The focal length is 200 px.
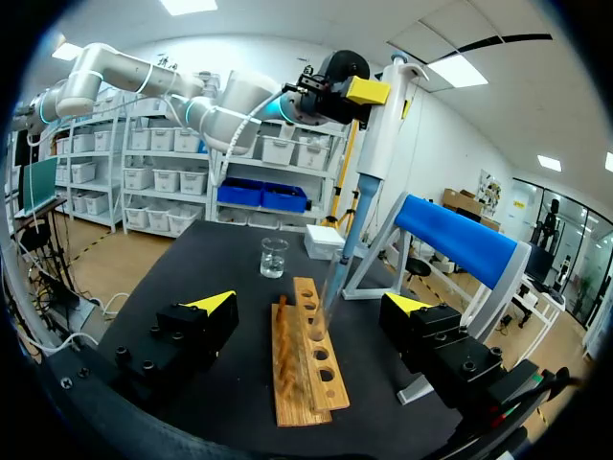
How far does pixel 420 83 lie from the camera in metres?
2.122

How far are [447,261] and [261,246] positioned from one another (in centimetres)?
291.2

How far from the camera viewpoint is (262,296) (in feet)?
1.329

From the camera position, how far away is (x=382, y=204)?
107.49 inches

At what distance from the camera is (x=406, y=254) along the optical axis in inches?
17.76

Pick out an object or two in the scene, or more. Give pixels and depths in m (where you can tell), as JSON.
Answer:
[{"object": "black table", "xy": [192, 267], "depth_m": 0.430}, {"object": "wooden rack", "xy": [306, 368], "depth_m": 0.182}, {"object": "glass beaker", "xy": [275, 256]}, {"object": "pipette", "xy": [380, 125], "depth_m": 0.154}]

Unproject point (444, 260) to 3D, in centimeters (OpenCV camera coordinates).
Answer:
(196.5, 52.4, 246.5)

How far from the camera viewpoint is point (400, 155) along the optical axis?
100.04 inches

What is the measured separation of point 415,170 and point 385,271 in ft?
8.552

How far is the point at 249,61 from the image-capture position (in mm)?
1753

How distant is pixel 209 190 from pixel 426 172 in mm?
2965

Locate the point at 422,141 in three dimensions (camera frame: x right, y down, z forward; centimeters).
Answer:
(168.2, -124.7, 252.0)

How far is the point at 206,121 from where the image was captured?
1.124 feet

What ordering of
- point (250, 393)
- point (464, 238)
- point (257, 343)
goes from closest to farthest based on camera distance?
point (250, 393)
point (464, 238)
point (257, 343)

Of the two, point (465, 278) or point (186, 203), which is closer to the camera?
point (186, 203)

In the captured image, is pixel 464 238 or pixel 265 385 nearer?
pixel 265 385

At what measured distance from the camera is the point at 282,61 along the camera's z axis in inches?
72.07

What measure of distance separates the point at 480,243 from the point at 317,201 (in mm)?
2234
